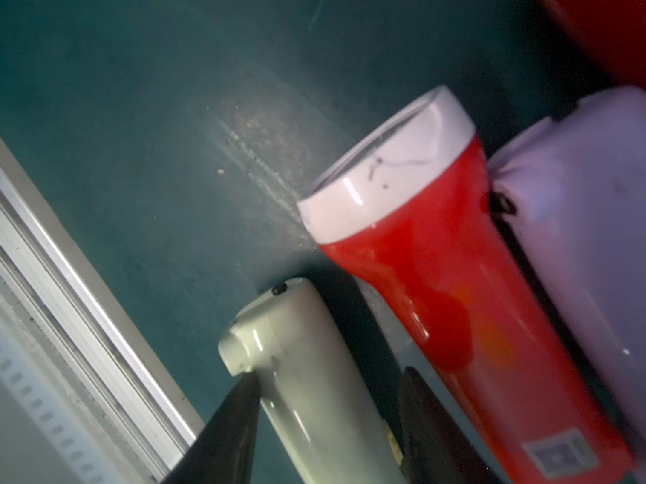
What distance is pixel (x=173, y=350) from the camera at? Reply in plain English.
The photo places pixel (x=173, y=350) at a depth of 15.5 centimetres.
What's the camera depth reading for pixel (x=212, y=82)? Reply in plain English.
Pixel (x=212, y=82) lies at roughly 10.8 centimetres from the camera.
So how far away from us is pixel (x=583, y=35) in this picture? Reply in plain English.
The photo places pixel (x=583, y=35) at a depth of 7.5 centimetres.
Length of the straight line joining pixel (x=496, y=36) and pixel (x=583, y=35)? Reply in plain English.
As the crow flies, pixel (x=496, y=36) to pixel (x=583, y=35) is 2.1 centimetres.
checking depth order, pixel (x=201, y=259) or pixel (x=344, y=234) nearer the camera? Reply in plain English.
Between pixel (x=201, y=259) and pixel (x=344, y=234), the one closer to the camera is pixel (x=344, y=234).
Pixel (x=604, y=162) is how far from pixel (x=201, y=259)? Reply in plain English.
The distance of pixel (x=201, y=259) from pixel (x=604, y=162) is about 14.0 centimetres.
Work out which of pixel (x=604, y=162) and pixel (x=496, y=36) is closer to the camera. Reply in plain English.
Of pixel (x=604, y=162) and pixel (x=496, y=36), the camera is closer to pixel (x=604, y=162).
